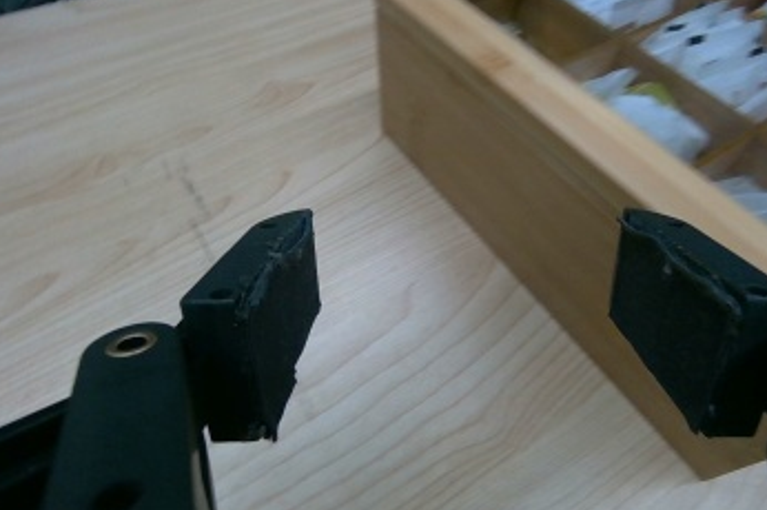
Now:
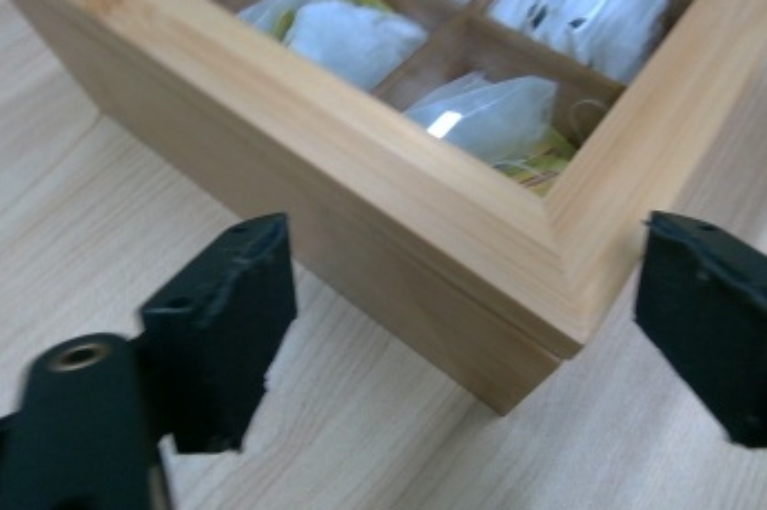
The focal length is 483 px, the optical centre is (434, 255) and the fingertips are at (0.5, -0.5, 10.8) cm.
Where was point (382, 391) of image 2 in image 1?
[592, 423]
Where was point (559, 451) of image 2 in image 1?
out of view
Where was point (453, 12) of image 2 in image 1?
[743, 126]
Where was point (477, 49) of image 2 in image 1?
[752, 159]
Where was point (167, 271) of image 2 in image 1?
[421, 270]
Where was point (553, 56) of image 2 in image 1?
out of view
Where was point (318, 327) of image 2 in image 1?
[541, 352]
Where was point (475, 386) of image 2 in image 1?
[681, 446]
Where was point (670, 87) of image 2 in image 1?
out of view
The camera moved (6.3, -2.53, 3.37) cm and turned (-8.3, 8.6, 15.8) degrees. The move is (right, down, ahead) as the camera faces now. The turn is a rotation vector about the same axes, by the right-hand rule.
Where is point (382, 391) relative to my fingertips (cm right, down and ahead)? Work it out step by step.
In image 1: (592, 423)
Lens distortion: small
Without the rotation = (592, 423) rotated by (8.3, -8.6, -15.8) degrees = (539, 308)
Parallax in x = 539 - 382 = 157 px
Pixels from centre = 539 - 434 = 105 px
Depth = (focal length · move right - pixels from centre · move ahead) / parallax = (483 · 6.3 - 105 · 3.37) / 157 = (3042.9 - 353.85) / 157 = 2689.05 / 157 = 17.1 cm
Right of the camera = (x - centre x) · depth / focal length = (382 - 434) · 17.1 / 483 = -1.8 cm
Down from the camera = (y - centre y) · depth / focal length = (391 - 255) · 17.1 / 483 = 4.8 cm
Offset = (right, down, depth) - fingertips = (-1.8, 4.8, 17.1) - (0.5, -0.5, 10.8) = (-2.3, 5.3, 6.3) cm
If I closed now, would that point be between the fingertips? no
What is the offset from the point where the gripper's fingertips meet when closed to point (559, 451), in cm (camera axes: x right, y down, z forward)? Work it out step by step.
In image 1: out of view, so can't triangulate
Depth ≈ 16.3 cm
Right of the camera = (x - centre x) · depth / focal length = (559 - 434) · 16.3 / 483 = 4.2 cm
Down from the camera = (y - centre y) · depth / focal length = (451 - 255) · 16.3 / 483 = 6.6 cm
Offset = (right, down, depth) - fingertips = (4.2, 6.6, 16.3) - (0.5, -0.5, 10.8) = (3.7, 7.1, 5.5) cm
If I closed now, would that point be between the fingertips? no
